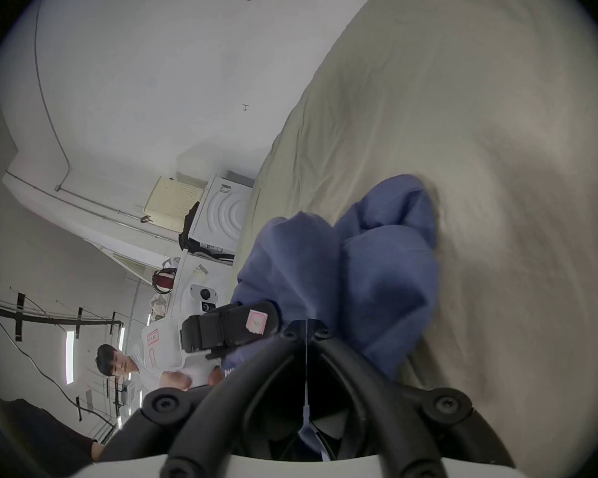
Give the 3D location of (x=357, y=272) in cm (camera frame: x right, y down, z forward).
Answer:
(3.5, 2.0, 11.7)

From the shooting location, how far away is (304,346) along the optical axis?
0.272 feet

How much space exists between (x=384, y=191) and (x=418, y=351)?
100 millimetres

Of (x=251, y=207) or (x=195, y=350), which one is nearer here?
(x=195, y=350)

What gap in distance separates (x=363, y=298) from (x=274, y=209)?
0.417m

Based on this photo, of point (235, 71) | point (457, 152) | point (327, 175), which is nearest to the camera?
point (457, 152)

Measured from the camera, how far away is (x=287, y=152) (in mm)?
584

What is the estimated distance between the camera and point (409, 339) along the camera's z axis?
0.084 meters

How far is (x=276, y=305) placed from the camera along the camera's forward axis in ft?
0.491

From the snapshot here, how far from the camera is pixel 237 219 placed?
1.391 meters

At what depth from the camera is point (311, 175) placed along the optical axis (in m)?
0.309

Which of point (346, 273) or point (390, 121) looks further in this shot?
point (390, 121)

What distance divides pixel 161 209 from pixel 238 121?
3.006ft

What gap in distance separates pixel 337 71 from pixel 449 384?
55.5 cm

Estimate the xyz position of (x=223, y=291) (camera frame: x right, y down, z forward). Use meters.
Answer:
(-0.470, 0.324, 1.172)

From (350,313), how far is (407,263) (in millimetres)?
45

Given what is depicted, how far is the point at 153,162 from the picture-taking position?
4.836 ft

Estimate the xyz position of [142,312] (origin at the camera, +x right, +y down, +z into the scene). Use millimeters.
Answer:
(-3288, 1544, 3233)

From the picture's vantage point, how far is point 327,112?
1.086ft

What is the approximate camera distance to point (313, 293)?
0.373 feet

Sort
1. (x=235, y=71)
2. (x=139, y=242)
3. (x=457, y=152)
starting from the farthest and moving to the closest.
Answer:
1. (x=139, y=242)
2. (x=235, y=71)
3. (x=457, y=152)

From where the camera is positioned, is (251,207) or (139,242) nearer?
(251,207)

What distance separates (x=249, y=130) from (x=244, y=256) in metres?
0.897
